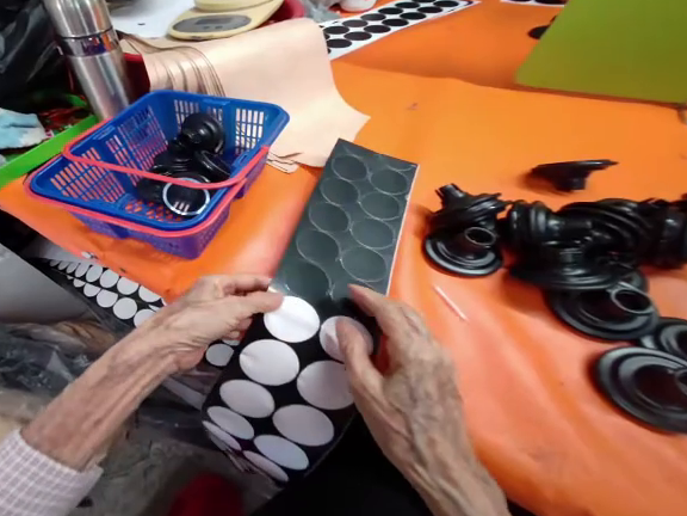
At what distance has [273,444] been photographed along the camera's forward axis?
336 mm

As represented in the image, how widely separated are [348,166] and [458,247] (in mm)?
143

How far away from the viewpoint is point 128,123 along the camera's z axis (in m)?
0.34

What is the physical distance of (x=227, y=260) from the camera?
0.35 meters

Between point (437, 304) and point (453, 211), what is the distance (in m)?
0.11

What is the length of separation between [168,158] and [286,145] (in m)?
0.15

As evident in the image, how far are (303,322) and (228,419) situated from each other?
0.411 feet

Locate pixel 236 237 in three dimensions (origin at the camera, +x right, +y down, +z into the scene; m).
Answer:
(-0.104, -0.025, 0.364)

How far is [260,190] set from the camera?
40.1 centimetres

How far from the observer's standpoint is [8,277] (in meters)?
0.55

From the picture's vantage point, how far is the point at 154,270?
0.32 m

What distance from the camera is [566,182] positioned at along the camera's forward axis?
0.47 m

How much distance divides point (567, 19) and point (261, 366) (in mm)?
573

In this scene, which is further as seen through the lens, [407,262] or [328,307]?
[407,262]

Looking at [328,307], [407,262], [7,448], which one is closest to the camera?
[7,448]

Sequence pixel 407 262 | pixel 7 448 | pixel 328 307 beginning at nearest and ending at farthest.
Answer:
pixel 7 448, pixel 328 307, pixel 407 262

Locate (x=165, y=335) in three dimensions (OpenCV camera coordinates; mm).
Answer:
(-106, 65, 218)

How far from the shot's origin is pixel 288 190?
41.4cm

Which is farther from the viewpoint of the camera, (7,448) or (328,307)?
(328,307)

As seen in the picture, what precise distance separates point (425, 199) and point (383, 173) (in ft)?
0.20

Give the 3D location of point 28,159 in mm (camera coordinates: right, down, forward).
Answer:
(-355, -144, 332)

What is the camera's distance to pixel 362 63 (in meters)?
0.60
